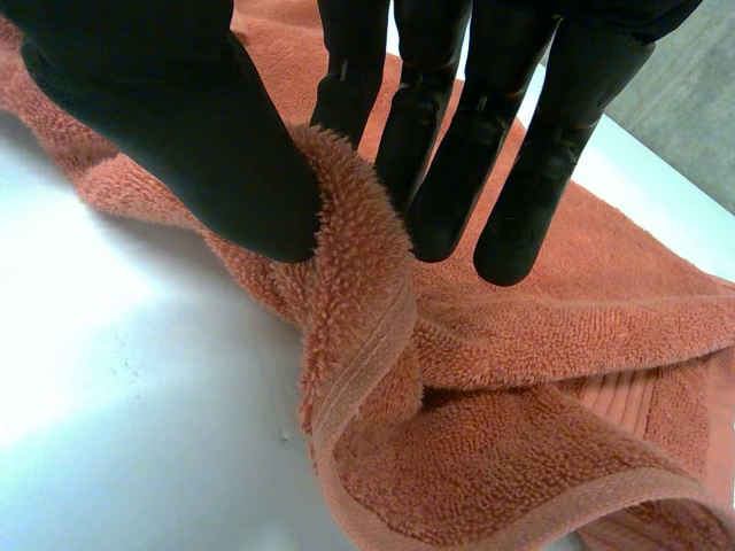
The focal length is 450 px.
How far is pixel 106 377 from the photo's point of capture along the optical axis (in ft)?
0.436

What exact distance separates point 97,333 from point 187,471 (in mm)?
51

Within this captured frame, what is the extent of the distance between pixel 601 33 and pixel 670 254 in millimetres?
299

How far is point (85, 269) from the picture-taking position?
150 mm

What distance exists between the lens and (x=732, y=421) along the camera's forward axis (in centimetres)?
22.3

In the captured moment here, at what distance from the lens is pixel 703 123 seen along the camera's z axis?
21.34 inches

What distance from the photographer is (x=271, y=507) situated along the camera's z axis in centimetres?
12.8

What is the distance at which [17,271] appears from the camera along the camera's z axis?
0.470 ft

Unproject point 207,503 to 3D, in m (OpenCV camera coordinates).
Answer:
(-0.043, 0.064, 0.124)

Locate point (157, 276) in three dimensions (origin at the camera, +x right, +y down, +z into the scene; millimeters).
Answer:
(-71, 2, 157)

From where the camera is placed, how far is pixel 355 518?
10.7 centimetres

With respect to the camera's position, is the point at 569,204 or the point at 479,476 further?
the point at 569,204

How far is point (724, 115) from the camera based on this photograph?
1.725 feet

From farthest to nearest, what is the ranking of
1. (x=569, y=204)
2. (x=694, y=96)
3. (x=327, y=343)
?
(x=694, y=96) > (x=569, y=204) > (x=327, y=343)

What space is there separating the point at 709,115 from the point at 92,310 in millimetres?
667

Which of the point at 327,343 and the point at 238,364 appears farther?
the point at 238,364

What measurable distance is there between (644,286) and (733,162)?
1.257ft

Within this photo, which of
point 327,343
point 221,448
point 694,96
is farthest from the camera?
point 694,96

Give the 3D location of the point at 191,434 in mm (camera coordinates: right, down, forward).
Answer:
(-51, 48, 132)

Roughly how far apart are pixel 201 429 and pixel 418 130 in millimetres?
109

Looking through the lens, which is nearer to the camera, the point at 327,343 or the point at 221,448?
the point at 327,343

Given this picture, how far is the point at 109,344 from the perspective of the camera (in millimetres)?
138

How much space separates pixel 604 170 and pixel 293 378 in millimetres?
420
